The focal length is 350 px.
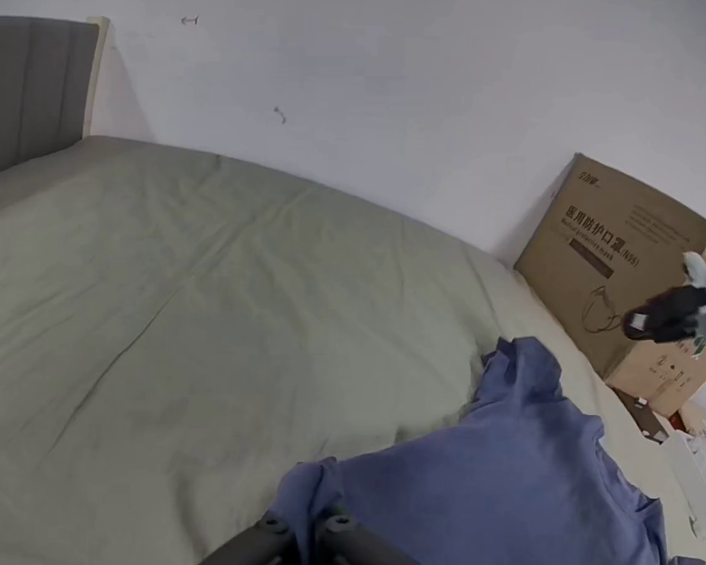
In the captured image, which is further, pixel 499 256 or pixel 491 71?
pixel 499 256

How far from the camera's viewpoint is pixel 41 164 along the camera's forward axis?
1.834 ft

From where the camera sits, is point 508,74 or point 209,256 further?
point 508,74

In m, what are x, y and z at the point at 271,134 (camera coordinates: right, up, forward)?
(-0.224, 0.444, 0.981)

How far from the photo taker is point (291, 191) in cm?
86.6

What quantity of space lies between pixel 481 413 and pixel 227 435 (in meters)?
0.274

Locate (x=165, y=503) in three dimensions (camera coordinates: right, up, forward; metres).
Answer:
(-0.120, -0.139, 0.174)

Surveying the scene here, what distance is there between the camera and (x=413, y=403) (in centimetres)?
36.0

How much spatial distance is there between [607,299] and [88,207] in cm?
116.8

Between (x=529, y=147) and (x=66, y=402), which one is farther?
(x=529, y=147)

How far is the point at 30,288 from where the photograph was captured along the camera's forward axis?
0.897 feet

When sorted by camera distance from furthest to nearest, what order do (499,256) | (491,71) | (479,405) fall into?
(499,256)
(491,71)
(479,405)

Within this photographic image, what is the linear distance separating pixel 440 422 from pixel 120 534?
0.315 metres

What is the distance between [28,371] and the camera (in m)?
0.200

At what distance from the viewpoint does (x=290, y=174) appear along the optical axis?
1033mm

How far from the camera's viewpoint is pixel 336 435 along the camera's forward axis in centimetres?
28.3

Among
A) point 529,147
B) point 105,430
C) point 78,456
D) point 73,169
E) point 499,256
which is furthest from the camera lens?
point 499,256

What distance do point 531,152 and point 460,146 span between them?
10.13 inches

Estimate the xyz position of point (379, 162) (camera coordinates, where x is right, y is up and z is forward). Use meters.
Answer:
(0.087, 0.367, 1.060)

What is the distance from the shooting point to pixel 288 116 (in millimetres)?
964

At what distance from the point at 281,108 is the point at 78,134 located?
1.980 ft

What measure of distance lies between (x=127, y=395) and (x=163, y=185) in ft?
1.731

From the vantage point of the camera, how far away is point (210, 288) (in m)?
0.393
